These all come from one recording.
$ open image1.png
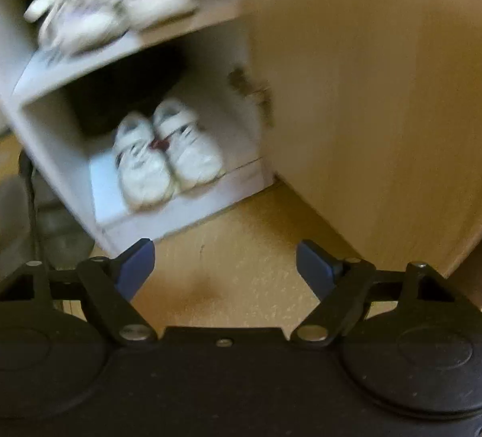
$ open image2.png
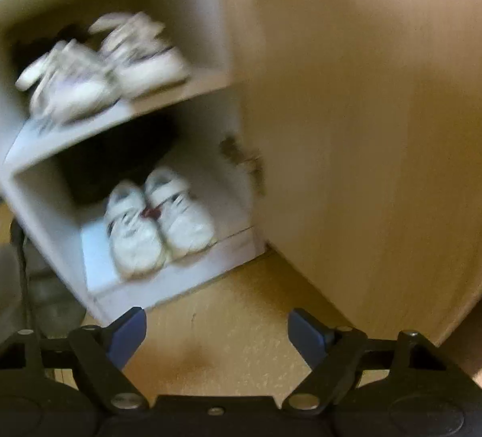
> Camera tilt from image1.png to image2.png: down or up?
Up
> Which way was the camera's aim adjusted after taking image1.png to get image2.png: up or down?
Up
